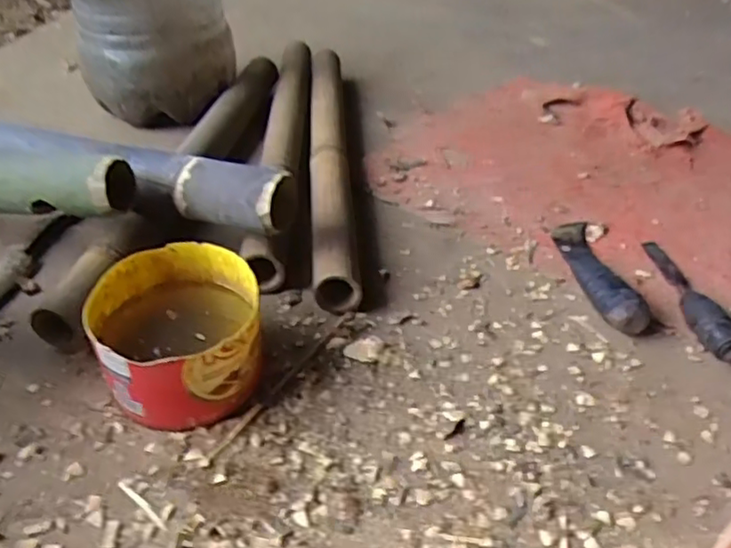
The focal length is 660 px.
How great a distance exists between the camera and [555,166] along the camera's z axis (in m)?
0.915

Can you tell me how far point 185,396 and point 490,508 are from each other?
0.902ft

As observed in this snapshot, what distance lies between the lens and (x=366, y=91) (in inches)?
44.52

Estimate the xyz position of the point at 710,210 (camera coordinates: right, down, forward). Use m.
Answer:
(0.432, -0.079, 0.827)

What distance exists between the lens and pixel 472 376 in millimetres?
648

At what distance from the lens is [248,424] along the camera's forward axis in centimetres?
60.1

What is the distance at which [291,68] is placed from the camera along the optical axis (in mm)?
1114

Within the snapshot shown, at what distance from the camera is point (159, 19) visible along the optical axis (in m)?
0.952

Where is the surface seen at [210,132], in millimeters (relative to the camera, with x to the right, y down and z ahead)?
(-231, -211, 987)

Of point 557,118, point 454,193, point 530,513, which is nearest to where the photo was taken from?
point 530,513

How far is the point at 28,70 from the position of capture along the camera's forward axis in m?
1.204

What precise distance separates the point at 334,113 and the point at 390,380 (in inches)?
18.69

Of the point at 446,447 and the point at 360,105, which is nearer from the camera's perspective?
the point at 446,447

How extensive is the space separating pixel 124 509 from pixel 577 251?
53.8cm

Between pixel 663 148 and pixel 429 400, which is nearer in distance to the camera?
pixel 429 400

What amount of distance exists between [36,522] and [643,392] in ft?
1.773

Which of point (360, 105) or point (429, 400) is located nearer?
point (429, 400)

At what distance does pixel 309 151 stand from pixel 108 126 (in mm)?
364

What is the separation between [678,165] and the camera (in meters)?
0.899

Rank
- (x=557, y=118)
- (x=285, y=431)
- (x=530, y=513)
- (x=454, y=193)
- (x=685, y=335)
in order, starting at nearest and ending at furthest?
(x=530, y=513)
(x=285, y=431)
(x=685, y=335)
(x=454, y=193)
(x=557, y=118)

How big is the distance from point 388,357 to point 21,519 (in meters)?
0.344

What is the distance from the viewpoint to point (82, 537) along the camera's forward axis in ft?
1.681

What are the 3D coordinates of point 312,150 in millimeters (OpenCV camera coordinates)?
(-72, -167, 899)
